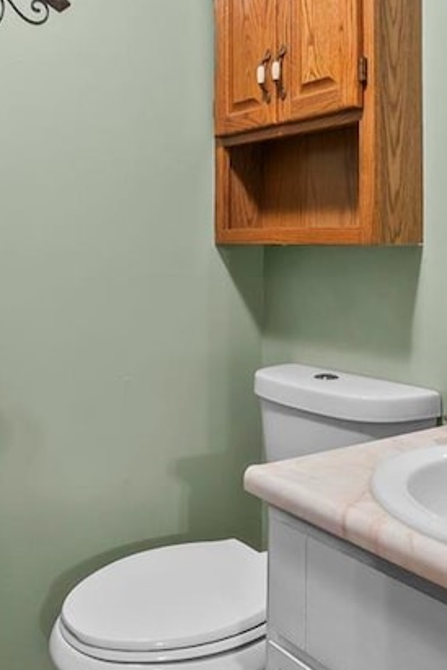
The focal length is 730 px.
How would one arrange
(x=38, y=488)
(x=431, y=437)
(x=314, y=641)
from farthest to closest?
(x=38, y=488) → (x=431, y=437) → (x=314, y=641)

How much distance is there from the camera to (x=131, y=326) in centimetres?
198

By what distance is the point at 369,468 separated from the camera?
129 centimetres

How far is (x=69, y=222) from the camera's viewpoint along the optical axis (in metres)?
1.84

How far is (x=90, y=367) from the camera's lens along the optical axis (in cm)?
192

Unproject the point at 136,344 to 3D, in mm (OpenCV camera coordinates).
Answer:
(-241, 21, 1990)

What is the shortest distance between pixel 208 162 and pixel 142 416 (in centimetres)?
75

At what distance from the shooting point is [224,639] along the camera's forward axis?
1457 mm

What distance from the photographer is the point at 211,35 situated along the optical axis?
206 centimetres

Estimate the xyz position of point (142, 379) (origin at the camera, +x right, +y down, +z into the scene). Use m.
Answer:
(-0.22, 0.11, 2.01)

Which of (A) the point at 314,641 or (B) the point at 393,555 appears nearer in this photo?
(B) the point at 393,555

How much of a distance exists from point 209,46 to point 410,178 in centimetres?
76

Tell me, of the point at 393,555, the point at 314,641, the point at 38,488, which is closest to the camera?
the point at 393,555

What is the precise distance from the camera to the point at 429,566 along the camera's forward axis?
36.3 inches

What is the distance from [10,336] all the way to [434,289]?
3.34ft

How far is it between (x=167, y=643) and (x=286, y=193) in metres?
1.22

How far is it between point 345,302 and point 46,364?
803mm

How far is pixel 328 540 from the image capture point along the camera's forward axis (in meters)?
1.13

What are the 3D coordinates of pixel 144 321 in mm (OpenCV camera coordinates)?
(-220, -41, 1999)

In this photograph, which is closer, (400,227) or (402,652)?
(402,652)

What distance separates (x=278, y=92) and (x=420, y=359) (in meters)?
0.75

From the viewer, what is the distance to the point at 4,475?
180 cm

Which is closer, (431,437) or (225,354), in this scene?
(431,437)
